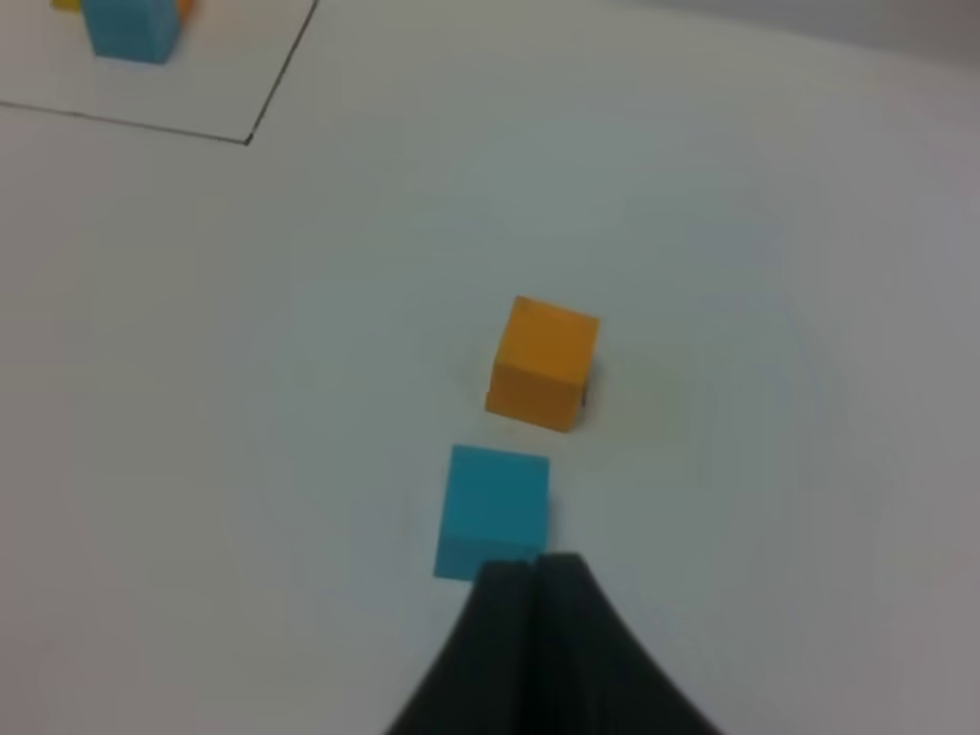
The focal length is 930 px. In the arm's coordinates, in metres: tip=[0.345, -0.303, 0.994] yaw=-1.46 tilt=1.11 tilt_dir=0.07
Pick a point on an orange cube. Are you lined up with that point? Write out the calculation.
Orange cube: at (542, 360)
Spot straight below the gripper: below the picture
Gap right in the picture ≈ 0.043 m
Gap up in the picture ≈ 0.209 m
Picture right, in the arm's axes = (cos(yaw), sin(yaw)) = (cos(-1.46), sin(-1.46)) = (0.111, -0.994)
Picture up, in the arm's axes = (-sin(yaw), cos(yaw)) = (0.994, 0.111)
Move = gap right * picture right + gap up * picture up = 0.043 * (0.111, -0.994) + 0.209 * (0.994, 0.111) = (0.213, -0.020) m
Target = tip + move = (0.345, -0.303) + (0.213, -0.020) = (0.558, -0.323) m
Length of the move = sqrt(0.213^2 + (-0.020)^2) = 0.214 m
Lined up (within 0.02 m)? 0.214 >= 0.02, so no
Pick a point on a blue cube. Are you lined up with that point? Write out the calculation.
Blue cube: at (495, 512)
Spot straight below the gripper: below the picture
Gap right in the picture ≈ 0.022 m
Gap up in the picture ≈ 0.135 m
Picture right, in the arm's axes = (cos(yaw), sin(yaw)) = (cos(-1.46), sin(-1.46)) = (0.111, -0.994)
Picture up, in the arm's axes = (-sin(yaw), cos(yaw)) = (0.994, 0.111)
Move = gap right * picture right + gap up * picture up = 0.022 * (0.111, -0.994) + 0.135 * (0.994, 0.111) = (0.137, -0.007) m
Target = tip + move = (0.345, -0.303) + (0.137, -0.007) = (0.482, -0.310) m
Length of the move = sqrt(0.137^2 + (-0.007)^2) = 0.137 m
Lined up (within 0.02 m)? 0.137 >= 0.02, so no
